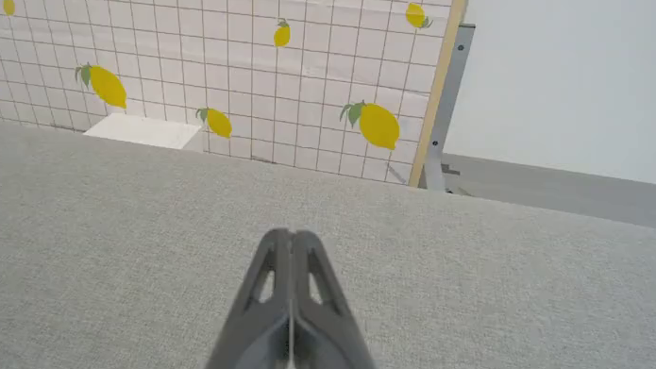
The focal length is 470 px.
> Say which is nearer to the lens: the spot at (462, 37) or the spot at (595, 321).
spot at (595, 321)
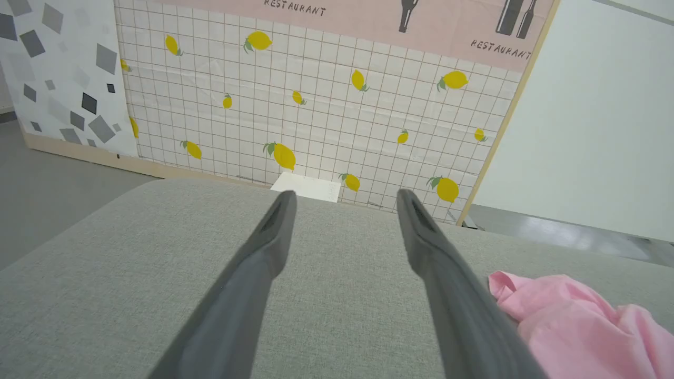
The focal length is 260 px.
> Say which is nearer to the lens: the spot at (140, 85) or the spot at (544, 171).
spot at (140, 85)
